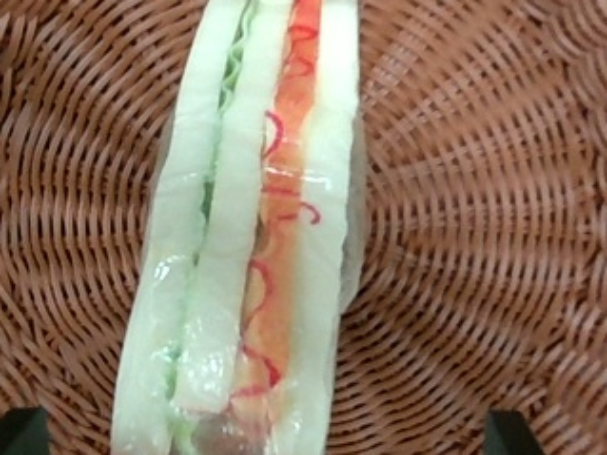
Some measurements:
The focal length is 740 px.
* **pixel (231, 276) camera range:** 0.177 meters
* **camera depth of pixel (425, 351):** 0.279 meters
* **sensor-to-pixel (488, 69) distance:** 0.250 meters
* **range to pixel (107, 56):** 0.259 meters
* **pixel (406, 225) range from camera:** 0.265 meters
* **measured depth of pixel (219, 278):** 0.176 meters
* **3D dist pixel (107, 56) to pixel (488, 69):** 0.133 meters
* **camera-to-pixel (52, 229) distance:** 0.277 meters
